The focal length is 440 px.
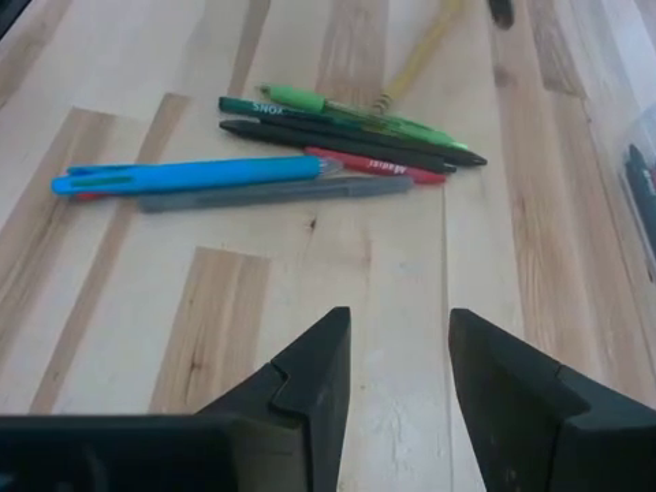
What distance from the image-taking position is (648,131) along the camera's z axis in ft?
1.108

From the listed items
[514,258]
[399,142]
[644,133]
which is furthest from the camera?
[644,133]

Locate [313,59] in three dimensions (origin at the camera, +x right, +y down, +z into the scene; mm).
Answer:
(-10, -131, 312)

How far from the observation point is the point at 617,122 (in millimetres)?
336

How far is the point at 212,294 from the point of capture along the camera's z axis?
0.217 metres

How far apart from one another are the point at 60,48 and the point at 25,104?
49 millimetres

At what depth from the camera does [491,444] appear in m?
0.079

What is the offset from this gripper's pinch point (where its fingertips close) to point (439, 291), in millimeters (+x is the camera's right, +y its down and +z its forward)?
(42, 6, 128)

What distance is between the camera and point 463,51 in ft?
1.140

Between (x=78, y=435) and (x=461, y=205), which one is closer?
(x=78, y=435)

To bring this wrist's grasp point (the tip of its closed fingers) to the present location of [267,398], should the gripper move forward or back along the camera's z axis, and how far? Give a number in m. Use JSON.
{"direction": "back", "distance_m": 0.045}

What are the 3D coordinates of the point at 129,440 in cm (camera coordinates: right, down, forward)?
(-1.6, 1.5, 3.6)

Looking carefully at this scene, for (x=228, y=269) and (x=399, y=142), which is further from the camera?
(x=399, y=142)

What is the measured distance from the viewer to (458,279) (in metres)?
0.242

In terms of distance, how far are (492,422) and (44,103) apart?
282mm

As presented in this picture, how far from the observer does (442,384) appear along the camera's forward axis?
0.694 feet

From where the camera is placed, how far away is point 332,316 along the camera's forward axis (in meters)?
0.099

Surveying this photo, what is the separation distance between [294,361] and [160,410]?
13.9cm

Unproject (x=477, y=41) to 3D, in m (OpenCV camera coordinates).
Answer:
(0.124, -0.169, 0.357)

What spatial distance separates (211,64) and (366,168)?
0.410 ft

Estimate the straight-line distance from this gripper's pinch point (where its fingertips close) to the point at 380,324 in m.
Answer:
0.116

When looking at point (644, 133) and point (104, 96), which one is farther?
point (644, 133)

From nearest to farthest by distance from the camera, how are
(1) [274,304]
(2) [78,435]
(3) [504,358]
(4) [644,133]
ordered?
(2) [78,435] → (3) [504,358] → (1) [274,304] → (4) [644,133]

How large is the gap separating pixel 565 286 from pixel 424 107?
15.2 centimetres

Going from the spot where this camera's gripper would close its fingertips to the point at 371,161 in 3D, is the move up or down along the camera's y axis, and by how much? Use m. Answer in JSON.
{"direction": "up", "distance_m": 0.069}

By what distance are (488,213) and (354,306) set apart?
10.9 centimetres

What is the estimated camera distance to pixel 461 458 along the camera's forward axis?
19.6 cm
